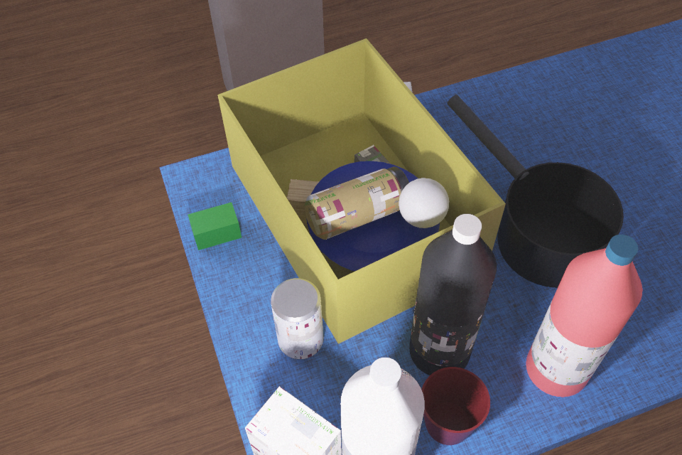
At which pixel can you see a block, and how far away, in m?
(214, 226), 1.144 m

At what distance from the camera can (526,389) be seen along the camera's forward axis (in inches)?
40.56

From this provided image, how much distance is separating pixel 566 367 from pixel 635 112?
1.930ft

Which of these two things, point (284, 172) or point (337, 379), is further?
point (284, 172)

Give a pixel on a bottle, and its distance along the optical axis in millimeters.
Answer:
(381,411), 734 millimeters

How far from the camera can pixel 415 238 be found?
110.5 cm

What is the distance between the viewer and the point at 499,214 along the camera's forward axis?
1019 millimetres

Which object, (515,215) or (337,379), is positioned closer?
(337,379)

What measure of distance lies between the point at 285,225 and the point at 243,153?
14.7 cm

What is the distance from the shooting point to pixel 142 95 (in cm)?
264.9

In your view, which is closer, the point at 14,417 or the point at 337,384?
the point at 337,384

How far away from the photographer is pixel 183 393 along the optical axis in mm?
2005

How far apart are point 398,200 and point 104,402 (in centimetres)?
126.6

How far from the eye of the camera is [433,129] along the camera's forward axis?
1.098 metres

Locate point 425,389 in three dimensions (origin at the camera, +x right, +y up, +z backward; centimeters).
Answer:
(10.8, -20.7, -95.0)

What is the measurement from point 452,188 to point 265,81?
1.092ft

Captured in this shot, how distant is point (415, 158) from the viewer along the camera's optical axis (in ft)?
3.942

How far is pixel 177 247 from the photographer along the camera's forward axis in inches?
89.57

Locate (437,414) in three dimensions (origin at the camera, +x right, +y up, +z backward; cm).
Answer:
(13.2, -25.4, -100.7)
